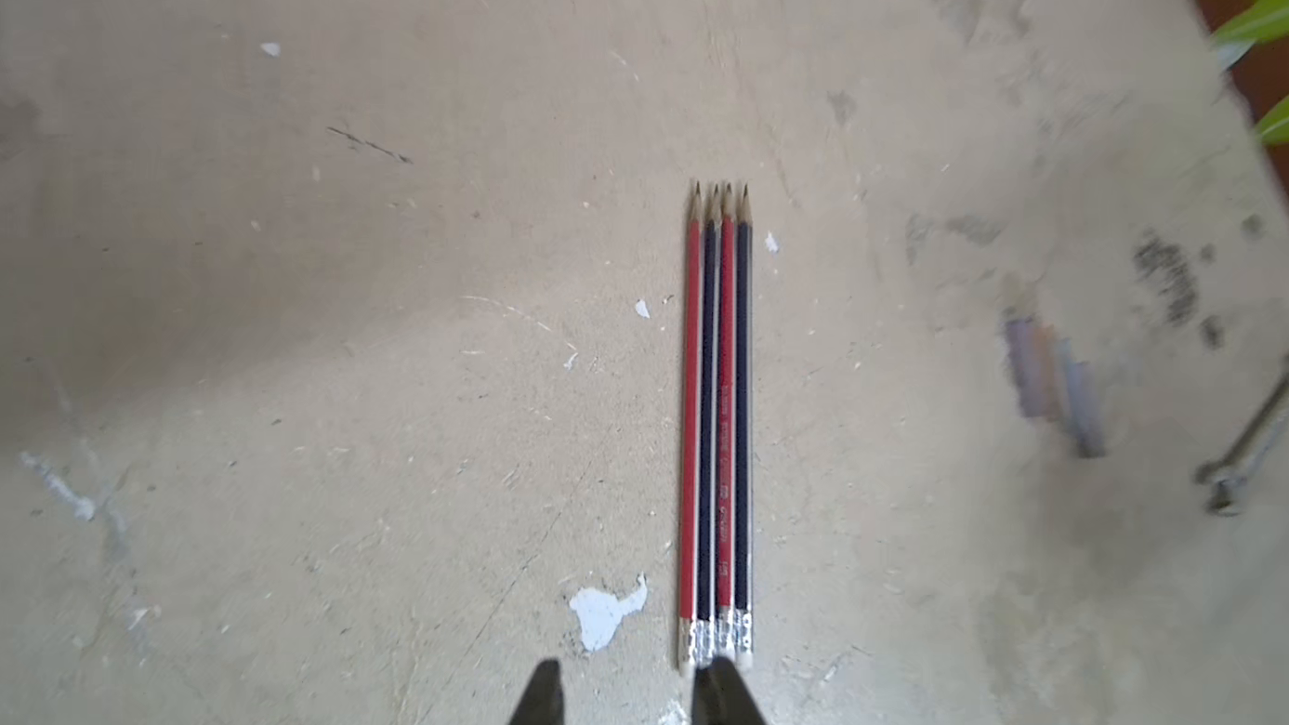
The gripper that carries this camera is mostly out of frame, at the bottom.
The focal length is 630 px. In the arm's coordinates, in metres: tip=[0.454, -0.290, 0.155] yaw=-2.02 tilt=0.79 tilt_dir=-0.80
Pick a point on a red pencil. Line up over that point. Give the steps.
Red pencil: at (690, 584)
Going straight down, the gripper lands at: (505, 596)
Gap right in the image ~ 0.069 m
Gap up in the image ~ 0.002 m
Image right, in the arm's axes = (cos(yaw), sin(yaw)) = (cos(-2.02), sin(-2.02)) = (-0.434, -0.901)
Image up, in the arm's axes = (-sin(yaw), cos(yaw)) = (0.901, -0.434)
Move = gap right * image right + gap up * image up = 0.069 * (-0.434, -0.901) + 0.002 * (0.901, -0.434) = (-0.028, -0.063) m
Goal = tip + move = (0.454, -0.290) + (-0.028, -0.063) = (0.426, -0.353) m
Length of the move = sqrt((-0.028)**2 + (-0.063)**2) = 0.069 m
Lined up to begin with (within 0.02 m)? 0.069 >= 0.02, so no
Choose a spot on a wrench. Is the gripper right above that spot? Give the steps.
Wrench: at (1229, 475)
Going straight down, the gripper lands at: (505, 596)
Gap right in the image ~ 0.410 m
Gap up in the image ~ 0.048 m
Image right, in the arm's axes = (cos(yaw), sin(yaw)) = (cos(-2.02), sin(-2.02)) = (-0.434, -0.901)
Image up, in the arm's axes = (-sin(yaw), cos(yaw)) = (0.901, -0.434)
Move = gap right * image right + gap up * image up = 0.410 * (-0.434, -0.901) + 0.048 * (0.901, -0.434) = (-0.135, -0.390) m
Goal = tip + move = (0.454, -0.290) + (-0.135, -0.390) = (0.319, -0.680) m
Length of the move = sqrt((-0.135)**2 + (-0.390)**2) = 0.413 m
Lined up (within 0.02 m)? 0.413 >= 0.02, so no
